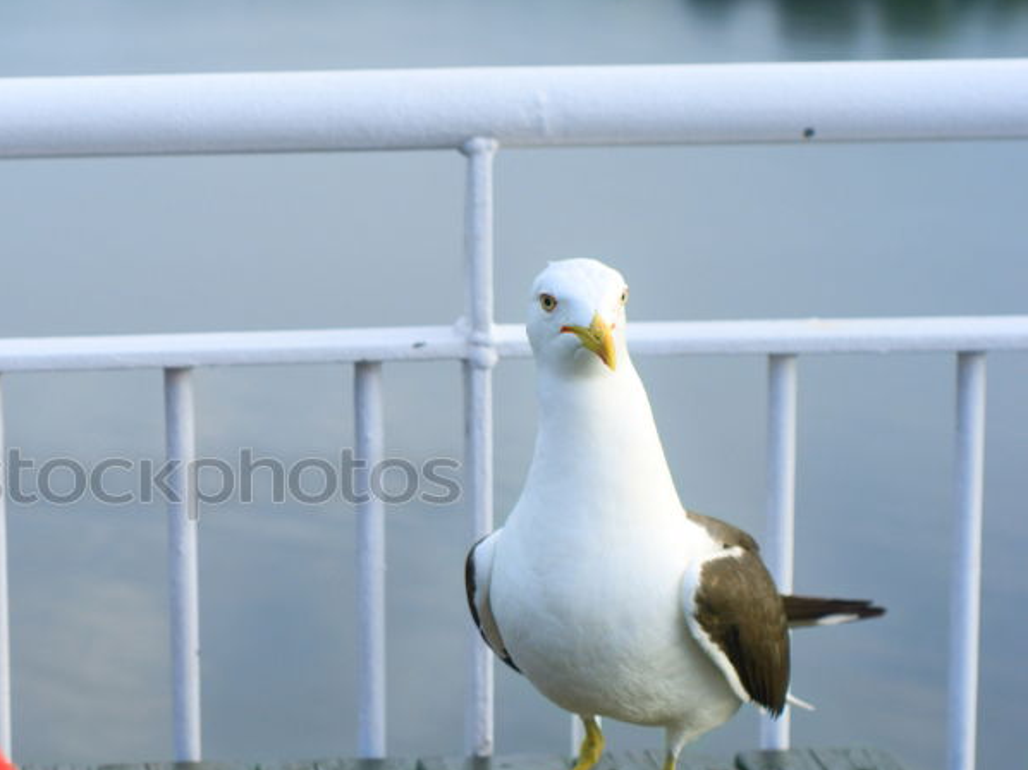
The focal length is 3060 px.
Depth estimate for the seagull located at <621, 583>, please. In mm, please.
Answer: 1885 mm
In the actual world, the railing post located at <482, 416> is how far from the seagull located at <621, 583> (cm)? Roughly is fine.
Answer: 33 cm
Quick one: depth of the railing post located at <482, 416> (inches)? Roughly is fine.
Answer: 86 in
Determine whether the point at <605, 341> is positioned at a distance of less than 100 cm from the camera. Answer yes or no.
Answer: no
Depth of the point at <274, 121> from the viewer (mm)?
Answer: 2153 mm
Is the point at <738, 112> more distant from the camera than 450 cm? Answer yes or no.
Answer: no
